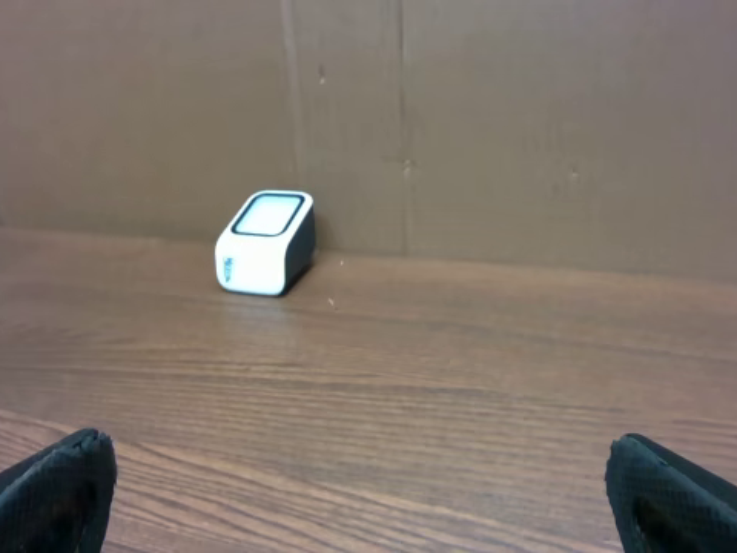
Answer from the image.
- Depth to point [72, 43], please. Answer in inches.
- 27.4in
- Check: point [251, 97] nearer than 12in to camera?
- no
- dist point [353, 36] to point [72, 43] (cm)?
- 42.5cm
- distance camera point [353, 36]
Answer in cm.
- 56.1cm
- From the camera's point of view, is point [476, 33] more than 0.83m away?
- no
